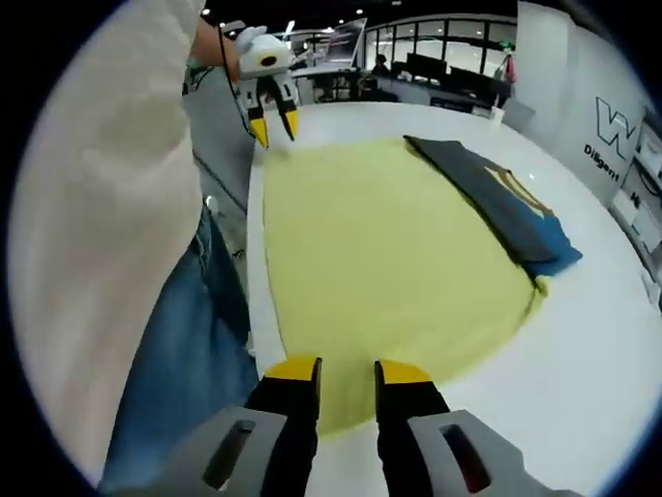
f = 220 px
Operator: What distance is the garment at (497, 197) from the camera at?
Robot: Somewhere near 0.252 m.
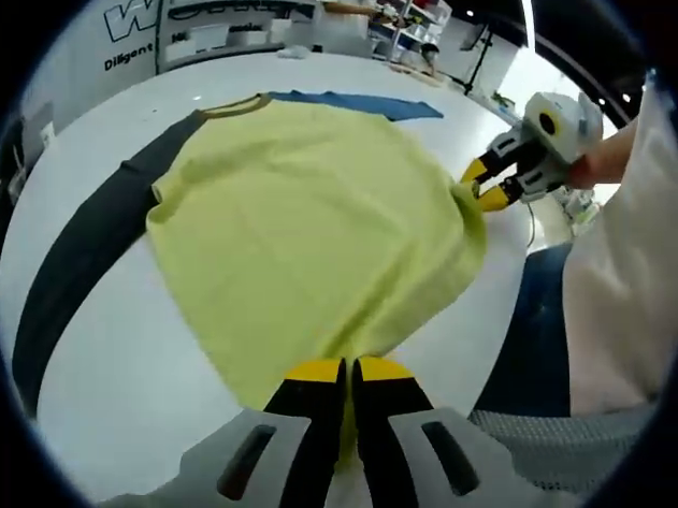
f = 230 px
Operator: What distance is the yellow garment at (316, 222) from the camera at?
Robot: Somewhere near 0.173 m.
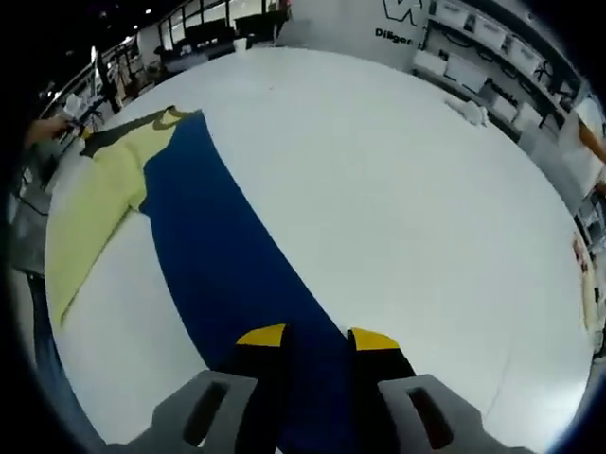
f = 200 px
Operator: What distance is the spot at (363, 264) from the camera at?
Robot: Somewhere near 0.148 m.
